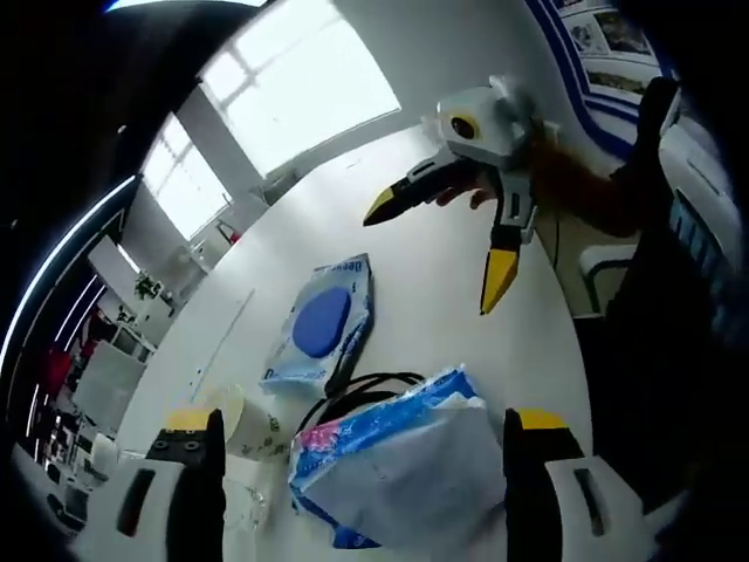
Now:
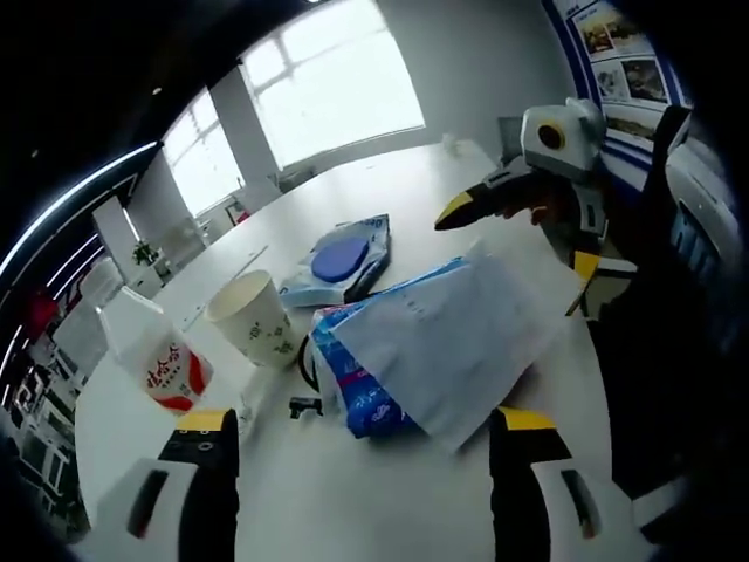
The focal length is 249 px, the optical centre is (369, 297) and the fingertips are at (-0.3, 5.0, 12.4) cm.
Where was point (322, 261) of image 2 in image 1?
[303, 328]
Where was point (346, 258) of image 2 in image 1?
[328, 322]
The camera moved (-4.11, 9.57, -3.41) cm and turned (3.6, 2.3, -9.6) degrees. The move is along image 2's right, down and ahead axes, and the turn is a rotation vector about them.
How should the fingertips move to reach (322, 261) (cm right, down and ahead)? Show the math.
Same point in image 1: (303, 328)
Lens distortion: small
Without the rotation = (303, 328) rotated by (-3.6, -2.3, 9.6) degrees = (286, 332)
Parallax in y = 332 - 261 = 71 px
Pixels from centre = 332 - 297 = 35 px
Depth = (focal length * move down - pixels from centre * move ahead) / parallax = (249 * 9.57 - 35 * (-3.41)) / 71 = (2382.93 - (-119.35)) / 71 = 2502.28 / 71 = 35.2 cm
Right of the camera ≈ -6.9 cm
Down from the camera ≈ -5.2 cm
Offset = (right, down, depth) - fingertips = (-6.9, -5.2, 35.2) - (-0.3, 5.0, 12.4) = (-6.6, -10.2, 22.8) cm
Would the fingertips close on that exact spot? no
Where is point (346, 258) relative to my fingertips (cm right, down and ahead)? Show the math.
Same point in image 1: (328, 322)
Lens distortion: small
Without the rotation = (328, 322) rotated by (-3.6, -2.3, 9.6) degrees = (312, 330)
Parallax in y = 330 - 258 = 72 px
Pixels from centre = 330 - 297 = 33 px
Depth = (focal length * move down - pixels from centre * move ahead) / parallax = (249 * 9.57 - 33 * (-3.41)) / 72 = (2382.93 - (-112.53)) / 72 = 2495.46 / 72 = 34.7 cm
Right of the camera = (x - centre x) * depth / focal length = (346 - 369) * 34.7 / 249 = -3.2 cm
Down from the camera = (y - centre y) * depth / focal length = (258 - 297) * 34.7 / 249 = -5.4 cm
Offset = (right, down, depth) - fingertips = (-3.2, -5.4, 34.7) - (-0.3, 5.0, 12.4) = (-2.9, -10.4, 22.3) cm
Would the fingertips close on that exact spot? no
